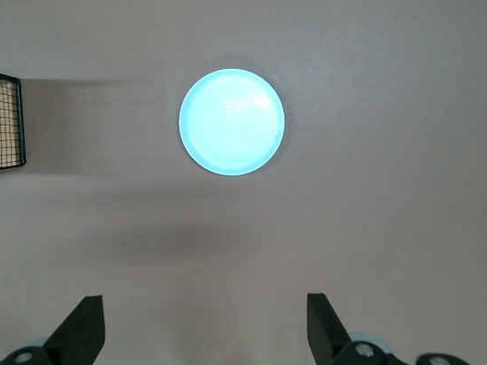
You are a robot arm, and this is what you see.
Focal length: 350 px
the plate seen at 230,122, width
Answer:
roughly 187 mm
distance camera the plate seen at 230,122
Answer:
roughly 620 mm
